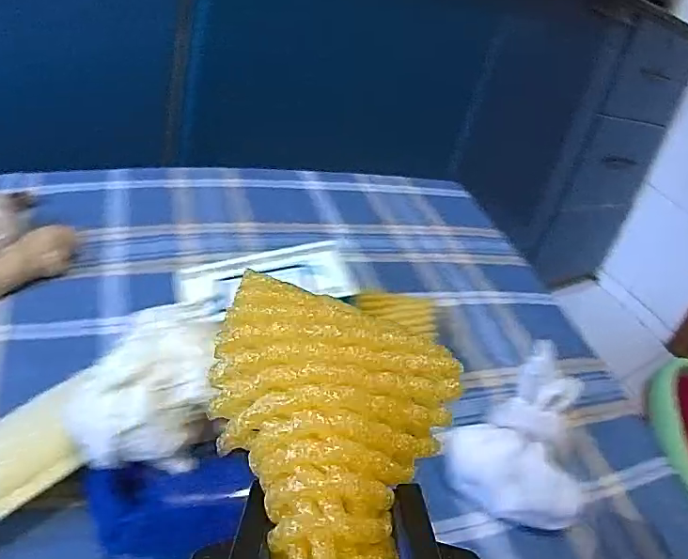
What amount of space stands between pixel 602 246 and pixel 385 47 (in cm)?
103.0

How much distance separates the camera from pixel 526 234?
3.981 ft

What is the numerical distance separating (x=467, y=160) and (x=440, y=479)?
2.525 ft

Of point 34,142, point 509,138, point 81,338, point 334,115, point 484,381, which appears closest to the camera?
point 81,338

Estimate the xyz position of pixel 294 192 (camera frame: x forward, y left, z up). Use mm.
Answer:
(448, 38, 68)

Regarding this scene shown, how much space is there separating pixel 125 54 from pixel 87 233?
283 mm

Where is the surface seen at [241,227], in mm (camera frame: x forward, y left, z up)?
(389, 70, 36)

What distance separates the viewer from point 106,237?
35.3 cm

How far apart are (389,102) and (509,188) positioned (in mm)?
392

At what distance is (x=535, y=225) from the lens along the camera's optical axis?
121.1cm

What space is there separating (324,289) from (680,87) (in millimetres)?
1337

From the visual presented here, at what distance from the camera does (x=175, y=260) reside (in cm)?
34.7

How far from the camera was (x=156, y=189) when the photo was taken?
0.411m

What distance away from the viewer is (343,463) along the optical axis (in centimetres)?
9.8

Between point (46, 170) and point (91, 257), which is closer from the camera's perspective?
point (91, 257)

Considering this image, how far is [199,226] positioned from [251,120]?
1.112ft

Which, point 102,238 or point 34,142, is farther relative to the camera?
point 34,142

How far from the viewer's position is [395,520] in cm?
9.7

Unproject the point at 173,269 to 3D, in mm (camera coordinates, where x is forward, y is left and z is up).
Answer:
(339, 102, 7)

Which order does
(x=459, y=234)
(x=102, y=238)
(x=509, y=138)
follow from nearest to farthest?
(x=102, y=238)
(x=459, y=234)
(x=509, y=138)

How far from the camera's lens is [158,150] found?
63.2 cm

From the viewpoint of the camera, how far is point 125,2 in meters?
0.504

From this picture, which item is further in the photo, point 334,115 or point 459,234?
point 334,115
